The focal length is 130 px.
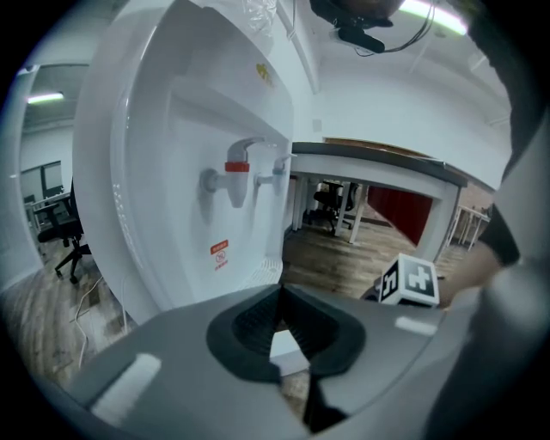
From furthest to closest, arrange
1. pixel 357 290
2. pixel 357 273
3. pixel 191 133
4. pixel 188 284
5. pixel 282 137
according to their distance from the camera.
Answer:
pixel 357 273 → pixel 357 290 → pixel 282 137 → pixel 188 284 → pixel 191 133

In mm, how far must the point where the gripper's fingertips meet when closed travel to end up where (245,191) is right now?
97

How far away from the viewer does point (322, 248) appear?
1.193 m

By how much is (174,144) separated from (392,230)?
2.543 m

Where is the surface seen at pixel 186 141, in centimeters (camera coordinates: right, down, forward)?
(-9.4, -8.2, 10.6)

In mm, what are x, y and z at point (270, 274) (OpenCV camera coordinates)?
(-15, 126, 286)

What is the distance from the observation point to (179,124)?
92 millimetres

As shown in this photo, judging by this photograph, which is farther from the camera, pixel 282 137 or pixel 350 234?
pixel 350 234

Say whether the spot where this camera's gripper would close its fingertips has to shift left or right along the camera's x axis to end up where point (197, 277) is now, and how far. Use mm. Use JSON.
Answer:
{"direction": "left", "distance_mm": 114}

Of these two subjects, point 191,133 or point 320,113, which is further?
point 320,113

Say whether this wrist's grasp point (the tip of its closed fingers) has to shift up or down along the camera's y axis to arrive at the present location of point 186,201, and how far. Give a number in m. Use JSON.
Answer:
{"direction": "up", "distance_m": 0.074}

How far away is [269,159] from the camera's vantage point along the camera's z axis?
263 millimetres

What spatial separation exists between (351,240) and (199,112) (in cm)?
157.9

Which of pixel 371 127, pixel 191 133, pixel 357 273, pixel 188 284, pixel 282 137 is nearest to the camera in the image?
pixel 191 133

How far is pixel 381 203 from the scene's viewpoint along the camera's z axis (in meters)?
0.776

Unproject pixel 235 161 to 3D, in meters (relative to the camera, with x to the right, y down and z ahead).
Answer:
(-0.042, -0.060, 0.121)

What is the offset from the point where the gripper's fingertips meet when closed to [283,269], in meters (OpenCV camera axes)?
(0.039, 0.306, 0.797)

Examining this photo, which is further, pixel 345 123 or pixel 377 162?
pixel 345 123

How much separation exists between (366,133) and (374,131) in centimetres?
13.4

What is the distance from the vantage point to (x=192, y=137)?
4.37 inches

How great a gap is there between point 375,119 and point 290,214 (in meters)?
1.981

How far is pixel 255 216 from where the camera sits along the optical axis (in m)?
0.261

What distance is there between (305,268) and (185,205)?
94.1 cm

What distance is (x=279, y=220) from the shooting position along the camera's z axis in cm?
31.7

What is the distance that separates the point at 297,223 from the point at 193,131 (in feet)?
4.741

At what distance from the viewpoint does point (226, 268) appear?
0.667ft

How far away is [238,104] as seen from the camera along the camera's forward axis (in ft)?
0.361
